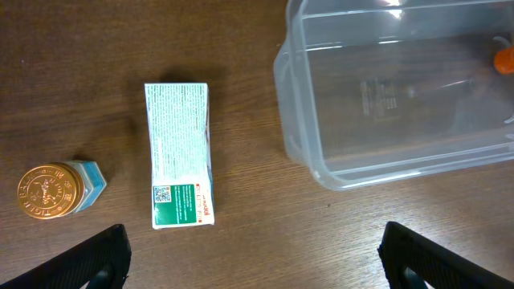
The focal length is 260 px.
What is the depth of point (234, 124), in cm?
25.3
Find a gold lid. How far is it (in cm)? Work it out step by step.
Pixel: (49, 187)
Edge pixels: (43, 165), (56, 216)
Size in the image = sqrt((56 - 43)**2 + (216 - 165)**2) = 53 px
Physical size ~ 3.6 cm
Distance = focal length * physical size / size in the image = 260 * 3.6 / 53 = 17.7 cm
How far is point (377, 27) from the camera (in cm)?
25.7
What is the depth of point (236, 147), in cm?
25.2
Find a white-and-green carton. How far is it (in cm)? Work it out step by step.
Pixel: (177, 100)
Edge pixels: (176, 83), (183, 225)
Size in the image = sqrt((183 - 176)**2 + (225 - 83)**2) = 142 px
Physical size ~ 11.7 cm
Distance = focal length * physical size / size in the image = 260 * 11.7 / 142 = 21.4 cm
